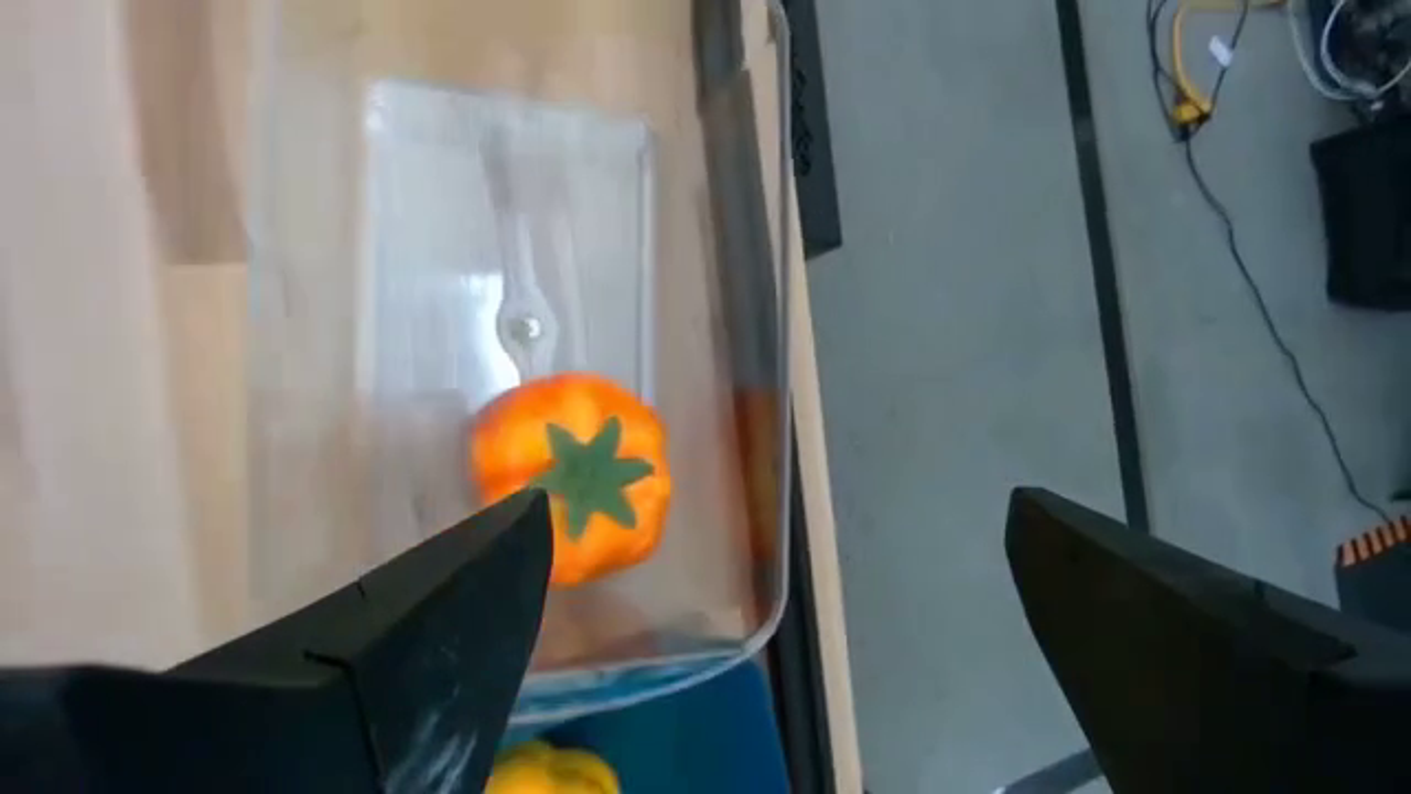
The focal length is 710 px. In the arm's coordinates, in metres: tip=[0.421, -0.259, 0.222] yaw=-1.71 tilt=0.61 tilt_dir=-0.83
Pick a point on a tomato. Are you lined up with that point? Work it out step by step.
Tomato: pixel (576, 473)
Spot straight below the gripper: (533, 491)
Error right in the picture ≈ 0.004 m
Error up in the picture ≈ 0.008 m
Picture right, in the arm's axes = (cos(yaw), sin(yaw)) = (cos(-1.71), sin(-1.71)) = (-0.139, -0.990)
Picture up, in the arm's axes = (-sin(yaw), cos(yaw)) = (0.990, -0.139)
Move = error right × picture right + error up × picture up = 0.004 × (-0.139, -0.990) + 0.008 × (0.990, -0.139) = (0.007, -0.005) m
Goal = tip + move = (0.421, -0.259) + (0.007, -0.005) = (0.428, -0.264) m
Distance to move = √(0.007² + (-0.005)²) = 0.009 m
Lined up (within 0.02 m)? 0.009 < 0.02, so yes
